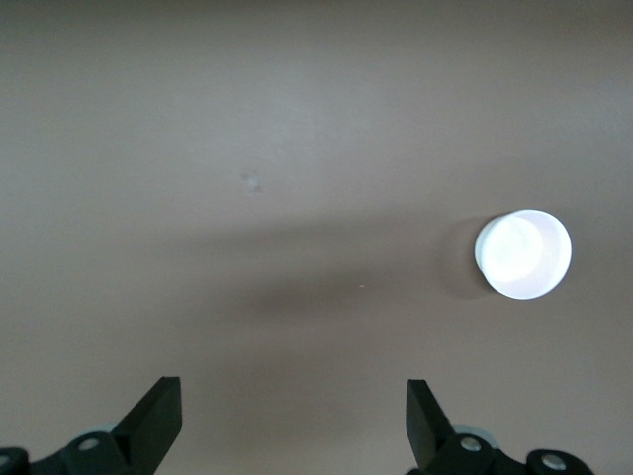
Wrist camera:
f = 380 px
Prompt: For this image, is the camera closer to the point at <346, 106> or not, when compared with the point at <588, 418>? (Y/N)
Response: Y.

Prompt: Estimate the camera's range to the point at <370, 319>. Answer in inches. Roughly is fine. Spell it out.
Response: Twenty-two inches.

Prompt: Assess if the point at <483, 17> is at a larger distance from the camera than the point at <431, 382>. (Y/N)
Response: N.

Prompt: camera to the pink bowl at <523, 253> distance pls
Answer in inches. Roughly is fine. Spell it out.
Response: Twenty-one inches.

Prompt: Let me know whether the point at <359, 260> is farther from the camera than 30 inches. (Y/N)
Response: N.

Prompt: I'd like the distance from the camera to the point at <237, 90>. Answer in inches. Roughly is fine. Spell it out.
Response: Nineteen inches.

